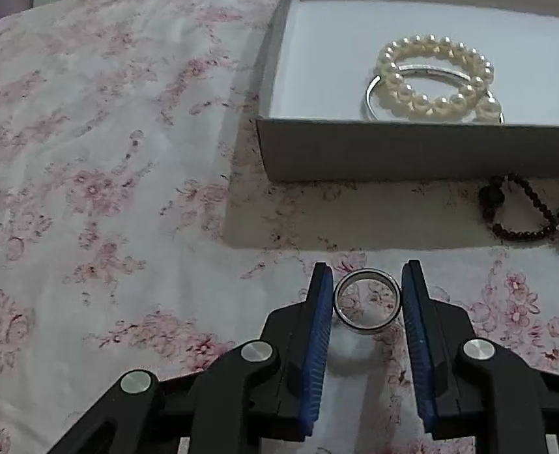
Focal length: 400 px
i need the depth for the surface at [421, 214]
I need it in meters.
0.154 m from the camera.
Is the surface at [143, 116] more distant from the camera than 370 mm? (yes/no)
no
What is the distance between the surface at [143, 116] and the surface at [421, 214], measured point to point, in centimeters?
Looks like 15.5 cm.
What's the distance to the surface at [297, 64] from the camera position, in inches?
Its depth is about 8.7 in.
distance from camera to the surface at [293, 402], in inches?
Roughly 2.9 in from the viewpoint.
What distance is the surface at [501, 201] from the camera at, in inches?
It's about 5.7 in away.
